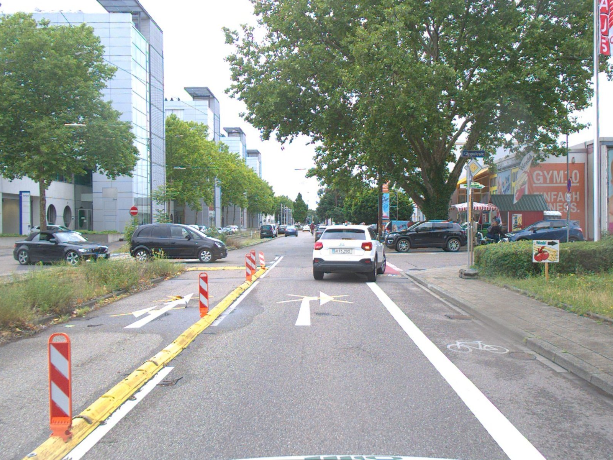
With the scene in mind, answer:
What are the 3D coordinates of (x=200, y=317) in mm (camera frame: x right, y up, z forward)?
(-1831, -1443, 10712)

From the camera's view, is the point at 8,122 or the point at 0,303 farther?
the point at 8,122

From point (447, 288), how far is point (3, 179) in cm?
5267

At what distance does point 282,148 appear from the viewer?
127 ft

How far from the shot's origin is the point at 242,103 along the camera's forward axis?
1551 inches

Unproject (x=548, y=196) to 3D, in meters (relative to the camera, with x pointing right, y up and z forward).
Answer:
(17.68, 2.34, 44.85)

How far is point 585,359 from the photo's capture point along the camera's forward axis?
6958 millimetres

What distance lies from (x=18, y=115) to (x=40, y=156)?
441 centimetres

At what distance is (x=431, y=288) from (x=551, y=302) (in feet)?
14.8

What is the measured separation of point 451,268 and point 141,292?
1133 centimetres

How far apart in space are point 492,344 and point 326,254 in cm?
853

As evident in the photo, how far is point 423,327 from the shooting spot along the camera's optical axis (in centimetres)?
983

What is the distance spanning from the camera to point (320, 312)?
37.3ft

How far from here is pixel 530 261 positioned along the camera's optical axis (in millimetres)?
15779

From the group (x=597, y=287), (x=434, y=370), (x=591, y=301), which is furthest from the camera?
(x=597, y=287)

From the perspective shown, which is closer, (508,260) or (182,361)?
(182,361)

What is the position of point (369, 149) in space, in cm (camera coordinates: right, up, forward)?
(388, 477, 3823)

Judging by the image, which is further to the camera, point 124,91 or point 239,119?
point 124,91

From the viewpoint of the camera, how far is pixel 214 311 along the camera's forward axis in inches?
436

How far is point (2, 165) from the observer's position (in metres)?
48.3

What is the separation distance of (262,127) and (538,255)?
25888mm

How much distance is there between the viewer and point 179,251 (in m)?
25.5

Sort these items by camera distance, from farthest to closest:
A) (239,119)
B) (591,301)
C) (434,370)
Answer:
(239,119) → (591,301) → (434,370)
